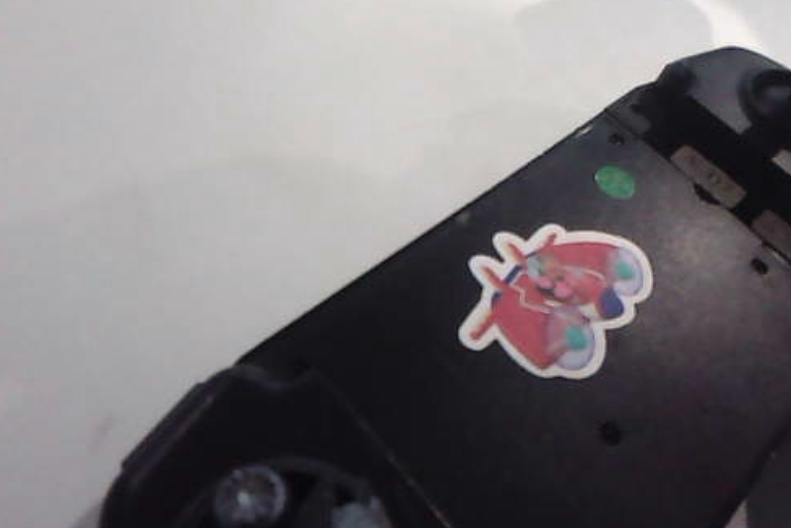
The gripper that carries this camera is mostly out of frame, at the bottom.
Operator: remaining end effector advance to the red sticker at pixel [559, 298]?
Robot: around 6.3 centimetres
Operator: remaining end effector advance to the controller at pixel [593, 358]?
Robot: around 5.2 centimetres
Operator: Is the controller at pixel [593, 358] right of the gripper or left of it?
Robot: right
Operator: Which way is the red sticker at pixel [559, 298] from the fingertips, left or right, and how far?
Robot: right: 4.0 centimetres
